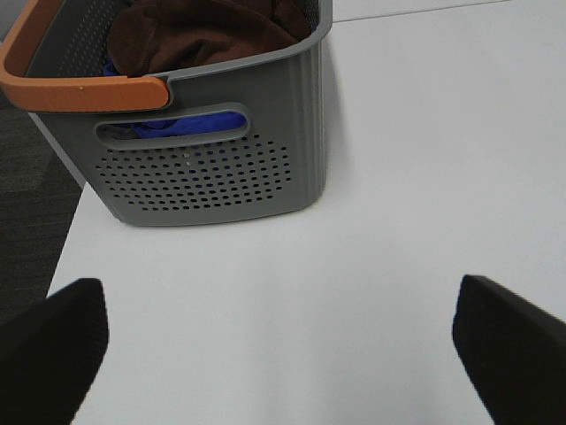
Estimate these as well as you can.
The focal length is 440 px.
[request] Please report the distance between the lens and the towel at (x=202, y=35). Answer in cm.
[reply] Depth: 48.1 cm.
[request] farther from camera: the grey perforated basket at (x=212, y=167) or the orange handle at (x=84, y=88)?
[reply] The more distant is the grey perforated basket.
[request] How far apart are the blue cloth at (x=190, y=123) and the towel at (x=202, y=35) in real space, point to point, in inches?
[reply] Around 6.9 in, point to point.
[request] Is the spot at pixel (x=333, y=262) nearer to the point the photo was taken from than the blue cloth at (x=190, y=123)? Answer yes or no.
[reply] No.
